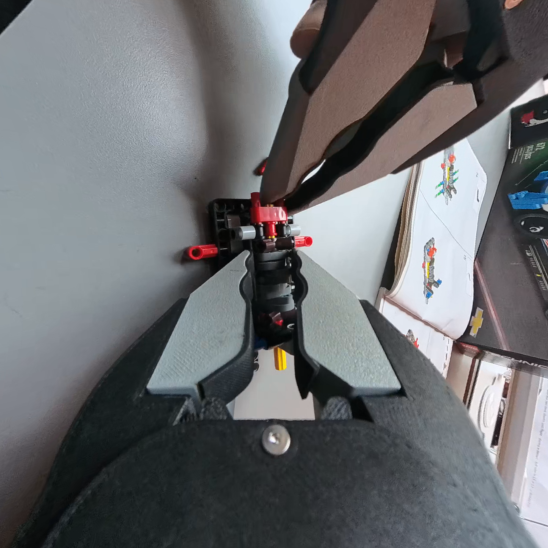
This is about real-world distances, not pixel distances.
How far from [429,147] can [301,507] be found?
0.467 feet

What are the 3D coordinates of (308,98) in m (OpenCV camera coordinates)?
(0.013, -0.066, 0.090)

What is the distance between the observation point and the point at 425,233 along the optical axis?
0.894ft

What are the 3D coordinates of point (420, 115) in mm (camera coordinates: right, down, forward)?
(61, -66, 101)

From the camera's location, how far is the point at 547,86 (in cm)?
56.9

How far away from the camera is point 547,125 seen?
1.307 feet

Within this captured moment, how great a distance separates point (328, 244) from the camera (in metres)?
0.197

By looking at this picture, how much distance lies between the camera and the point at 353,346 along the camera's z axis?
0.075 m

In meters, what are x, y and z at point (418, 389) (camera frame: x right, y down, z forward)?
(0.038, 0.031, 0.063)

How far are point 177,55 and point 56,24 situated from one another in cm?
4.9

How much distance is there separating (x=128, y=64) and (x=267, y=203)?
0.091 meters

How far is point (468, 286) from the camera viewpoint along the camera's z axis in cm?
33.4

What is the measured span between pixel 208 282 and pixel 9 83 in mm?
109

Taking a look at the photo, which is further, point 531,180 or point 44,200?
point 531,180

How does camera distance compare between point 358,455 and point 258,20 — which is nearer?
point 358,455

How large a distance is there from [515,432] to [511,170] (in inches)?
16.21

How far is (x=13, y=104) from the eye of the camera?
9.5 cm

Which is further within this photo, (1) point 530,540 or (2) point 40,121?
(2) point 40,121

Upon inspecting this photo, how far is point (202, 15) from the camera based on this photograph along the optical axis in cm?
13.2

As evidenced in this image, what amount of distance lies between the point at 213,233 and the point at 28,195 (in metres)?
0.077

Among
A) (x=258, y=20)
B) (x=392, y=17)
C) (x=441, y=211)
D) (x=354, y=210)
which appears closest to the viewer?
(x=392, y=17)

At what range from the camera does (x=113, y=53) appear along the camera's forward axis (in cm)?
11.1

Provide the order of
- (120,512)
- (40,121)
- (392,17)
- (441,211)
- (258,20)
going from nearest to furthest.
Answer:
1. (120,512)
2. (392,17)
3. (40,121)
4. (258,20)
5. (441,211)
